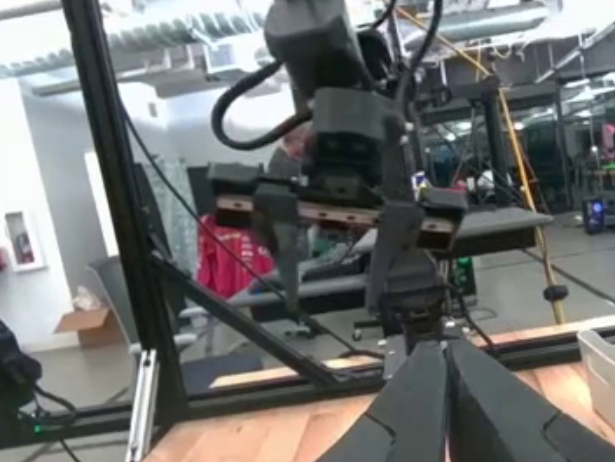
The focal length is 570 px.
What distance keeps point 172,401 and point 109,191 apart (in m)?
0.290

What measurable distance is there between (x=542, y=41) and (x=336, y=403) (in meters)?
5.488

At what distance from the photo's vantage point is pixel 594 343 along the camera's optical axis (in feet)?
1.822

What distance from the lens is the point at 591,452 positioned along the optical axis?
5.9 centimetres

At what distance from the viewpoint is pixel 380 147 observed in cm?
38.2

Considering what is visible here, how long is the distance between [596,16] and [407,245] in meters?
5.798

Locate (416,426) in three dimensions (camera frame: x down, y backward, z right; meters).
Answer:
(0.024, -0.068, 0.013)

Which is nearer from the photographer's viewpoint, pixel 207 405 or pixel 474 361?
pixel 474 361

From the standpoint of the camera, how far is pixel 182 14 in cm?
432.9

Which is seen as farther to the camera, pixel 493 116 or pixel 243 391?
pixel 493 116

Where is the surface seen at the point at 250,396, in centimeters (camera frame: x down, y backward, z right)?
(23.1, -79.9, -7.7)

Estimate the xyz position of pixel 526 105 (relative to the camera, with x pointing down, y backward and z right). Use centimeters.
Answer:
(-121.6, -535.4, 213.2)

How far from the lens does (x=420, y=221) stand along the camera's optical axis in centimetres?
39.5

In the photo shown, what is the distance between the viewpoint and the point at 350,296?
4.208ft

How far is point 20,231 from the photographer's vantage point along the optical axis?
5322 mm

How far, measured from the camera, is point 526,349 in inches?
29.91

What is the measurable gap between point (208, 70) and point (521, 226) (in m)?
4.317

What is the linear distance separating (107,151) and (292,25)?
45.1cm

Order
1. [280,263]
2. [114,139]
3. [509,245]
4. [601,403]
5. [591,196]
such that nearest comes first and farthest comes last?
1. [280,263]
2. [601,403]
3. [114,139]
4. [509,245]
5. [591,196]

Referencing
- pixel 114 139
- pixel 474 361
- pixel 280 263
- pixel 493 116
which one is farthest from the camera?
pixel 493 116

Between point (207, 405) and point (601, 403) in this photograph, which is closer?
point (601, 403)

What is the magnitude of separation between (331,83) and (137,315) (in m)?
0.493

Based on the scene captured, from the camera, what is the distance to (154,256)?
79.3cm
